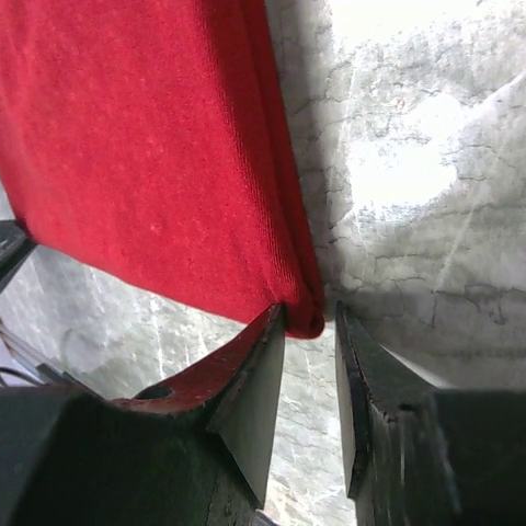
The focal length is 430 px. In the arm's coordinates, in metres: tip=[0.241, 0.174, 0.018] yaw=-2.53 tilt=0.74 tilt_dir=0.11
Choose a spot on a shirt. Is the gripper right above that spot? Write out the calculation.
Shirt: at (129, 143)
Spot straight below the gripper: (309, 314)
Offset right in the picture: about -0.087 m
Offset up in the picture: about 0.046 m
Picture right, in the arm's axes = (cos(yaw), sin(yaw)) = (cos(-2.53), sin(-2.53)) = (-0.819, -0.574)
Picture up, in the arm's axes = (-sin(yaw), cos(yaw)) = (0.574, -0.819)
Move = offset right * picture right + offset up * picture up = -0.087 * (-0.819, -0.574) + 0.046 * (0.574, -0.819) = (0.098, 0.012) m
Target = tip + move = (0.241, 0.174) + (0.098, 0.012) = (0.339, 0.186) m
Distance to move = sqrt(0.098^2 + 0.012^2) = 0.099 m
Lined up (within 0.02 m)? 0.099 >= 0.02, so no
